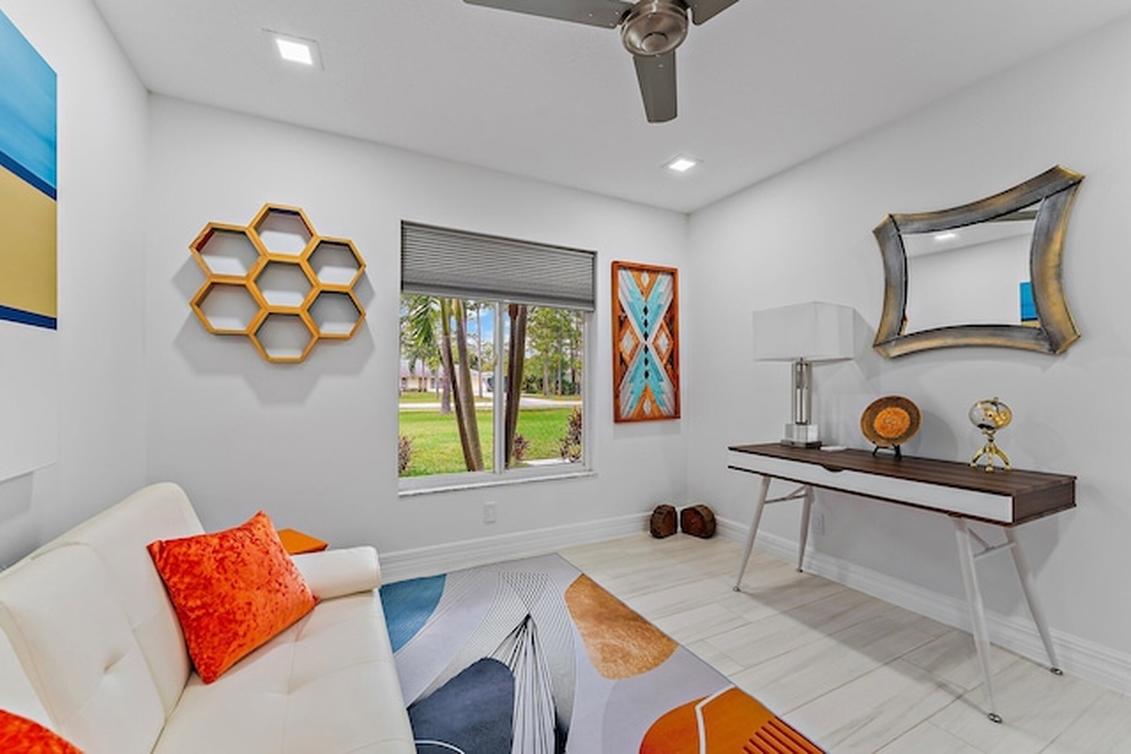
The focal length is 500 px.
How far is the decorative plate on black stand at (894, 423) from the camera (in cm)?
249.8
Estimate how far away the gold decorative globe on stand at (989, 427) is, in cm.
210.6
